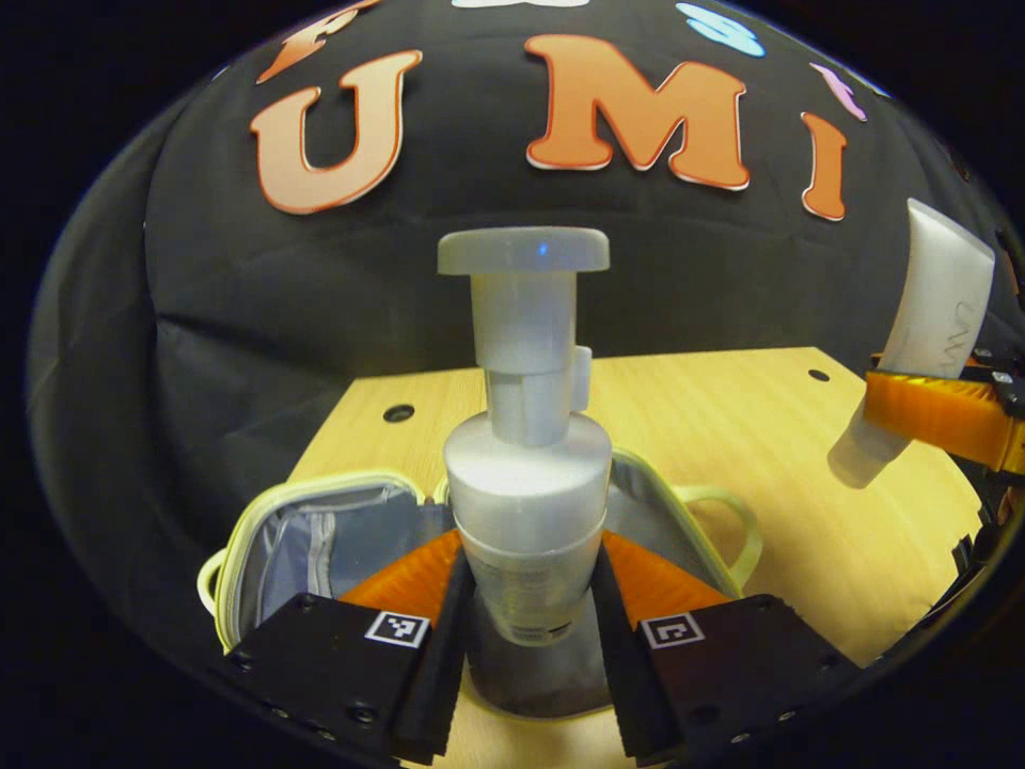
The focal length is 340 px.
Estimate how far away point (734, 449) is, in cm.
43.6
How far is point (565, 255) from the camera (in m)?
0.066
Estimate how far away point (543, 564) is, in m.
0.089
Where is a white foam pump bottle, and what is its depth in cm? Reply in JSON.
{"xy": [527, 452], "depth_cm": 8.5}
